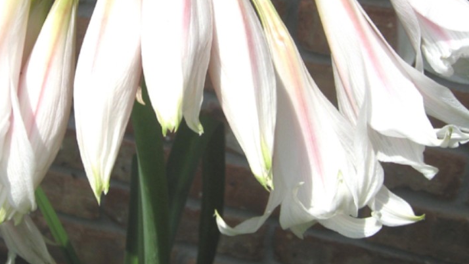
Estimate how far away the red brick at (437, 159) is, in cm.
84.5
